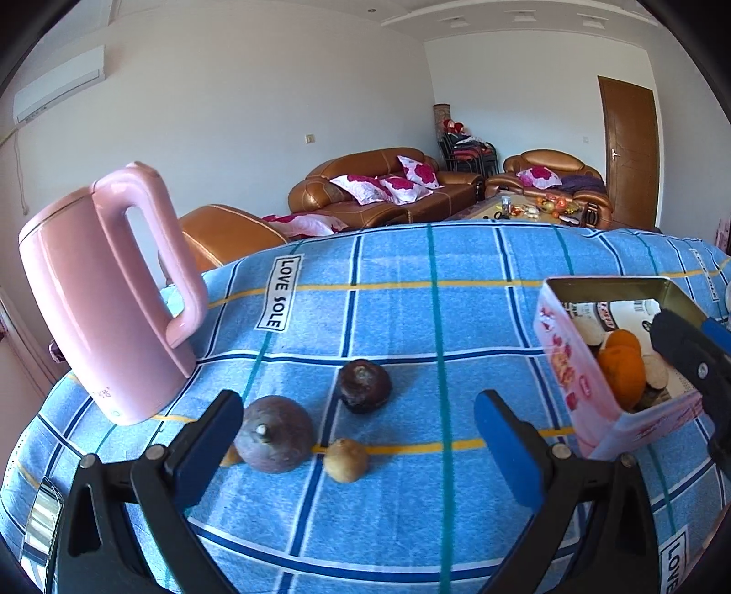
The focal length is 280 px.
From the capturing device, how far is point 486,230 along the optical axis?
0.901 ft

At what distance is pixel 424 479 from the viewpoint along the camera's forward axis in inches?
5.35

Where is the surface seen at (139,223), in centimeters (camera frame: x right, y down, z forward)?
(-156.2, -63.7, 147.1)

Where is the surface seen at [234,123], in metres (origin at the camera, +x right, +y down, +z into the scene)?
(-0.999, -1.536, 1.718)

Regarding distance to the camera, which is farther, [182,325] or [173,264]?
[182,325]

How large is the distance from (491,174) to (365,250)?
3.910 meters

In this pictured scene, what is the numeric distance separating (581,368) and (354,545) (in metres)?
0.168

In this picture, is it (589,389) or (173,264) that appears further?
(173,264)

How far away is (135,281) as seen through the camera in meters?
0.185

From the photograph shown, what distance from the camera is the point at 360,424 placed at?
0.177 metres

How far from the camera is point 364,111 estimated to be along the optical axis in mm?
2565

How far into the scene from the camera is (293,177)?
2281 millimetres

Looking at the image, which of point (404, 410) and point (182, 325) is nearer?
point (404, 410)

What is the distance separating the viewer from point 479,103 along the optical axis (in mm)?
2942

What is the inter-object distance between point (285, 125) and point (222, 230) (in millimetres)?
1777

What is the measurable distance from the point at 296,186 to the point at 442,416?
8.216 feet

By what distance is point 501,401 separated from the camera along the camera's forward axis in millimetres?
94
